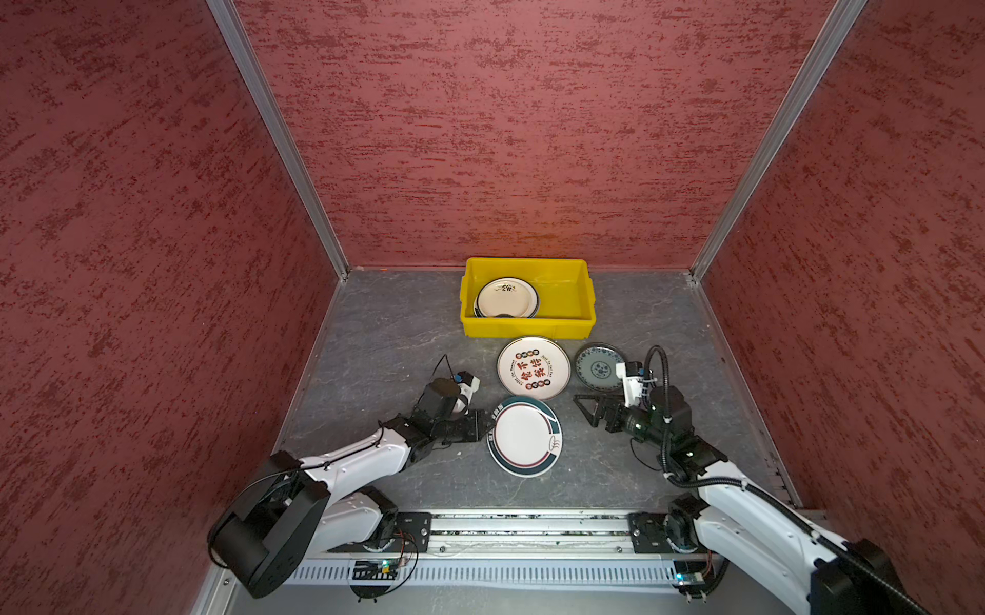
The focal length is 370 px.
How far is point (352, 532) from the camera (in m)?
0.593
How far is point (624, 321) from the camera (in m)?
1.128
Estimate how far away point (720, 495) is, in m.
0.566
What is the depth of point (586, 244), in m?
1.205
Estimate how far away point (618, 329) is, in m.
1.101
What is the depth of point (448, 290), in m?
1.202
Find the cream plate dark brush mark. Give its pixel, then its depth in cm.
(499, 296), 111.2 cm
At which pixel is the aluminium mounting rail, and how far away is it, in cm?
(437, 550), 73.4 cm
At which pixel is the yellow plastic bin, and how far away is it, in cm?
(567, 296), 115.0 cm
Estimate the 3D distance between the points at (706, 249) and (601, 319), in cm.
42.7
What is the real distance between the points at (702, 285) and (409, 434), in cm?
111.3
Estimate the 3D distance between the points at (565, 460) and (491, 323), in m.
0.403
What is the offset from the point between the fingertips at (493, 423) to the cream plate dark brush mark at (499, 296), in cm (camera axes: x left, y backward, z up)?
-0.9, -25.5, 29.8
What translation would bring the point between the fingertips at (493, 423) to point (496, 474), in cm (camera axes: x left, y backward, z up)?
-0.7, 2.7, -10.5
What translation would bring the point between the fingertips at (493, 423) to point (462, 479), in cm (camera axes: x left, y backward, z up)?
6.9, 3.1, -11.4
